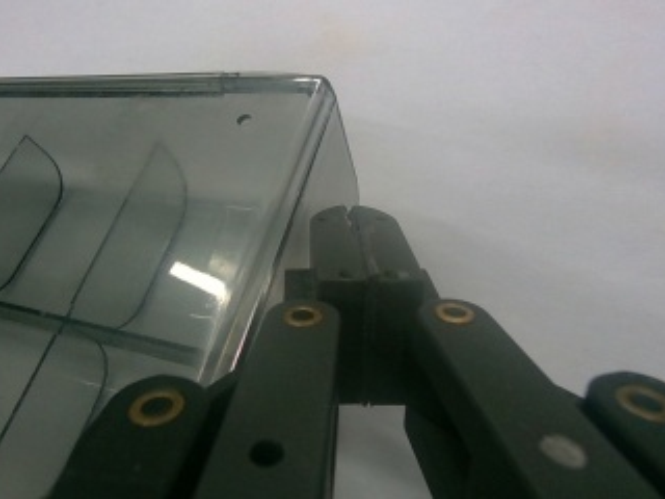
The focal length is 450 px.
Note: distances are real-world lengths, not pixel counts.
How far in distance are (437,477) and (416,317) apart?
0.98 inches

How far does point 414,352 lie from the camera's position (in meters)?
0.077

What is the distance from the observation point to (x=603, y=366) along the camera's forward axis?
4.13 inches

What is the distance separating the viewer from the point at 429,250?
5.11 inches

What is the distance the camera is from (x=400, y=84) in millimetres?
166

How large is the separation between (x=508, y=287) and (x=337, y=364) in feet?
0.223

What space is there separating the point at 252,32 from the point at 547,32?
0.401 ft

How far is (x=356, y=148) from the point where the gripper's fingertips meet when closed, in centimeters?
5.9

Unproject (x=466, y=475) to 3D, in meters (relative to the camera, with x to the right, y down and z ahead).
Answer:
(0.018, 0.030, 0.061)

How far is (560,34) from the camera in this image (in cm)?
16.0

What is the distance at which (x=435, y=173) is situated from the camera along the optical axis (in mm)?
143

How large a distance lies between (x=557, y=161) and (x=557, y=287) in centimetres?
4.1

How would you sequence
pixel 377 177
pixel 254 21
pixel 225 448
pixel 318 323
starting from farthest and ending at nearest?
1. pixel 254 21
2. pixel 377 177
3. pixel 318 323
4. pixel 225 448

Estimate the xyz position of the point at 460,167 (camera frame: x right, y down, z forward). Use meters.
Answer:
(0.040, -0.026, 0.142)

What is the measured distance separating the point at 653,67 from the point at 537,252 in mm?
76

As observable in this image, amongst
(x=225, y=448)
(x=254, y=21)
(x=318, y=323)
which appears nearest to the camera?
(x=225, y=448)

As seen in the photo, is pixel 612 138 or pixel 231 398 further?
pixel 612 138

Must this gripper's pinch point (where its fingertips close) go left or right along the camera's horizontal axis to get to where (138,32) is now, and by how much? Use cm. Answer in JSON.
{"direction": "left", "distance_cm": 10.5}

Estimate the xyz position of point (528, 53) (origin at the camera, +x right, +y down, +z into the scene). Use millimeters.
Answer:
(68, -68, 158)

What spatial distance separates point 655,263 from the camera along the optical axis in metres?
0.114

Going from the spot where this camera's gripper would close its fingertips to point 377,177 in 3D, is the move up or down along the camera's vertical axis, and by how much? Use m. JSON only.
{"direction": "up", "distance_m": 0.030}

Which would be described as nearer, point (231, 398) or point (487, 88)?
point (231, 398)

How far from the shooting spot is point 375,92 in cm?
16.7

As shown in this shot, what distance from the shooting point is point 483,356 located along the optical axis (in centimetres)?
6.5

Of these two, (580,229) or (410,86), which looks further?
(410,86)

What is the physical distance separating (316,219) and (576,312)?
0.222 ft

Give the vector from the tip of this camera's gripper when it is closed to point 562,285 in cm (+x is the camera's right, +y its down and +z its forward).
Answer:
(5.3, 0.3, 0.4)
